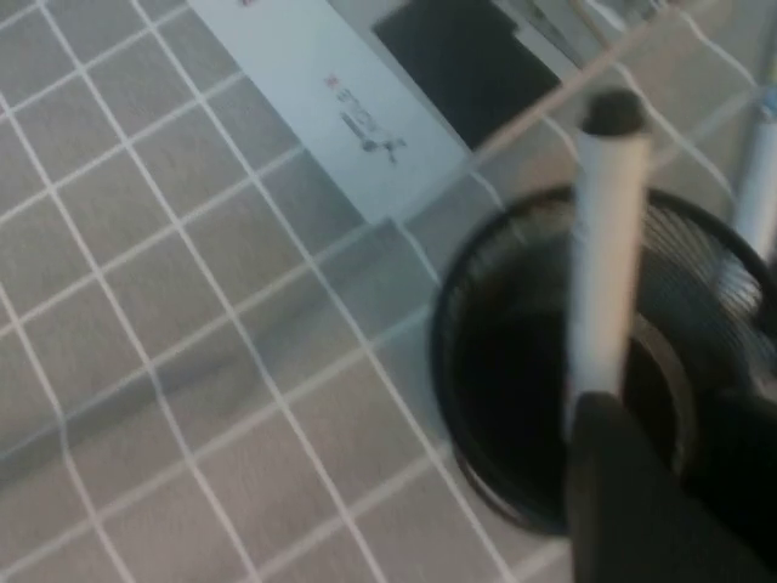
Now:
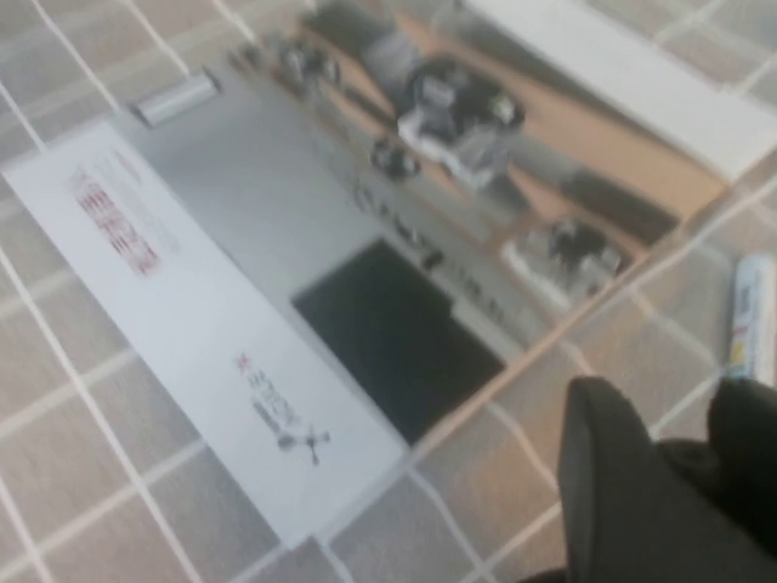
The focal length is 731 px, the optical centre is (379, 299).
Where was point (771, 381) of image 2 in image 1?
out of view
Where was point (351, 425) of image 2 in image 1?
[423, 134]
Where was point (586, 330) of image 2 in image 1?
[639, 53]
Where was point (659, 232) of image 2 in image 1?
out of view
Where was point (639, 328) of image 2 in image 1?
[688, 51]
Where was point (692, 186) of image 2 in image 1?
out of view
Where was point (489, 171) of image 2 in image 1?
out of view
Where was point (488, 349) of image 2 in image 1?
[547, 69]
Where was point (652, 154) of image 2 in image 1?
out of view
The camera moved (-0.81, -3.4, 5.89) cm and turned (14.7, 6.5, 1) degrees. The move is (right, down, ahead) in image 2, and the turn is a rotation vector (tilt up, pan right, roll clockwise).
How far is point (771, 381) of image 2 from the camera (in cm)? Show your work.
In image 1: out of view, so can't triangulate
Estimated depth: about 26.6 cm
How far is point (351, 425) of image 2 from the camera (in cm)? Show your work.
In image 1: (423, 134)
Lens distortion: small
Corrected for the turn = (423, 134) rotated by (-14.7, -6.5, -1) degrees = (338, 324)
Disparity in y = 324 - 425 = -101 px
Pixels from centre = 324 - 299 = 25 px
Depth = (focal length * move down - pixels from centre * move ahead) / disparity = (731 * (-3.4) - 25 * 5.89) / (-101) = (-2485.4 - 147.25) / (-101) = -2632.65 / (-101) = 26.1 cm
